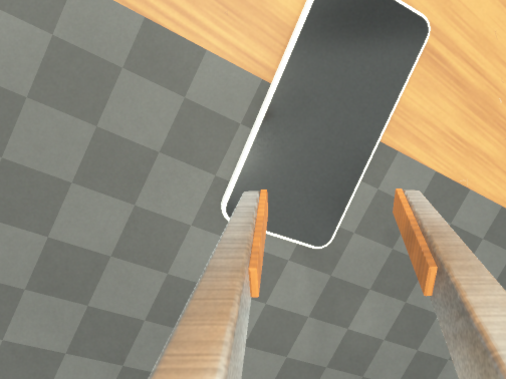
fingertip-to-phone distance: 11.0 cm
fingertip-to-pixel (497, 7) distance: 20.3 cm
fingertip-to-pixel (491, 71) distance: 19.3 cm
